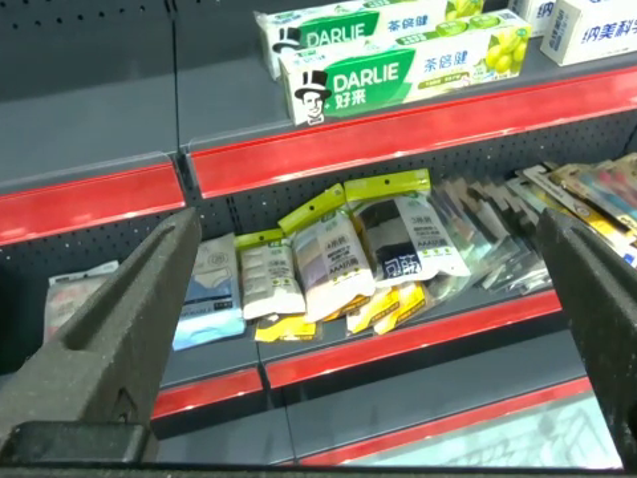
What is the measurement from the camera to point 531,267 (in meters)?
0.723

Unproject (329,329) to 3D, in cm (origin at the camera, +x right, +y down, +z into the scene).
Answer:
(1.7, 14.7, 71.1)

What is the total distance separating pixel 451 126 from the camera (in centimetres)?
40.3

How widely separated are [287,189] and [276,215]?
0.063 metres

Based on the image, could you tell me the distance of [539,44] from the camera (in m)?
0.453

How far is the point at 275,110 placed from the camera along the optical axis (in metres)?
0.398

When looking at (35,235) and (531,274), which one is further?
(531,274)

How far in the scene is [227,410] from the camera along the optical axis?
100.2cm

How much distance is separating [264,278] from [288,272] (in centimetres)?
4.1

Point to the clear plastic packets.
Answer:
(348, 252)

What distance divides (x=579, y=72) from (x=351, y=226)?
1.345 ft

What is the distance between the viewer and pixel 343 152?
38.9 cm

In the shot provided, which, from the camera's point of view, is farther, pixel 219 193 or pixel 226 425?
pixel 226 425

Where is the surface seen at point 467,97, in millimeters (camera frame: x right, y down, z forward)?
(136, -130, 400)

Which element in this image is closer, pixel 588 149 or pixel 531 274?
pixel 531 274

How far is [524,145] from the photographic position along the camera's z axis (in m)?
0.869

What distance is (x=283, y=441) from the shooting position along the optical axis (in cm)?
96.9

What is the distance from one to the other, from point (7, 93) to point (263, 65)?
0.876ft
